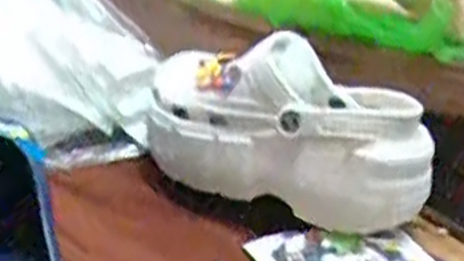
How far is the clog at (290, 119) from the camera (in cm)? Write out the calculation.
Endpoints: (151, 87), (433, 172)
Physical span ≈ 22.8 cm
Apparent span = √((433 − 151)² + (172 − 87)²) = 295 px
Focal length ≈ 790 px
Depth = focal length × physical span / apparent span = 790 × 22.8 / 295 = 61.1 cm
